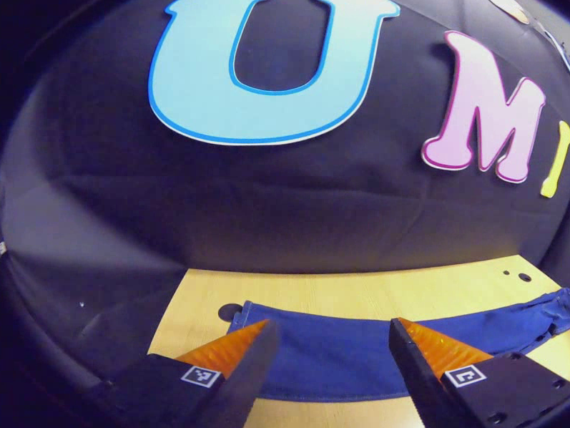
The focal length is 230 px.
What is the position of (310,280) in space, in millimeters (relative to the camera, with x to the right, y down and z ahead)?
(52, 170, 495)

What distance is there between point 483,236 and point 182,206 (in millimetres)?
681

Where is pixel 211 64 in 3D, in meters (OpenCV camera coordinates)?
(-0.103, -0.204, 0.214)

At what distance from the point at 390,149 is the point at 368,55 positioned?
159 millimetres

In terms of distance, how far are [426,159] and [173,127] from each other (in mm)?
365

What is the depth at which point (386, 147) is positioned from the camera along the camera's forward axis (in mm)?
290

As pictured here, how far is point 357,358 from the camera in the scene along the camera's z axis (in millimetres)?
297

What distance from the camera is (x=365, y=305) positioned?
1.363ft

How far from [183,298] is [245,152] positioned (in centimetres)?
37.1

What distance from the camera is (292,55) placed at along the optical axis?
22.1 centimetres

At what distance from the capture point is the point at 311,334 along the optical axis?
13.88 inches

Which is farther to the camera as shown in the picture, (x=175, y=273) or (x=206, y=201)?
(x=175, y=273)

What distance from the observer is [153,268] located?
1.504 ft

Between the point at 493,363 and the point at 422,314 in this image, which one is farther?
the point at 422,314

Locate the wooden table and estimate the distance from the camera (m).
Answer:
(333, 292), 0.457 m

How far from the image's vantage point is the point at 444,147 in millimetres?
280

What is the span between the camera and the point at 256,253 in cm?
44.1

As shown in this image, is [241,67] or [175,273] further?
[175,273]
